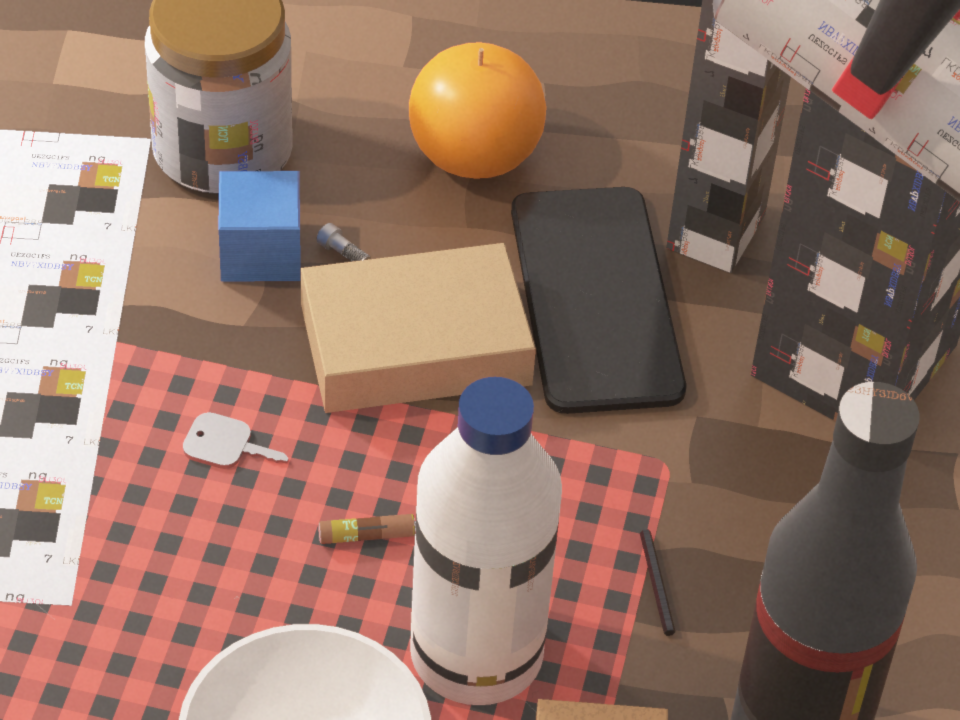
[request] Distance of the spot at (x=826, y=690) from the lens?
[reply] roughly 1.08m
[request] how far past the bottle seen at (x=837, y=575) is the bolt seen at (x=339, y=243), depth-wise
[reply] roughly 0.30m
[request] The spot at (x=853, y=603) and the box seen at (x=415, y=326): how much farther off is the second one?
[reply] roughly 0.24m
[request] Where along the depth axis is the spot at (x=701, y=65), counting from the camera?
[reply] roughly 1.26m
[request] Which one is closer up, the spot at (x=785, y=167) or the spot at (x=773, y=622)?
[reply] the spot at (x=773, y=622)
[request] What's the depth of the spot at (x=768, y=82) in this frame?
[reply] roughly 1.25m
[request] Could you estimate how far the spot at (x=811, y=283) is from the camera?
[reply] roughly 1.23m
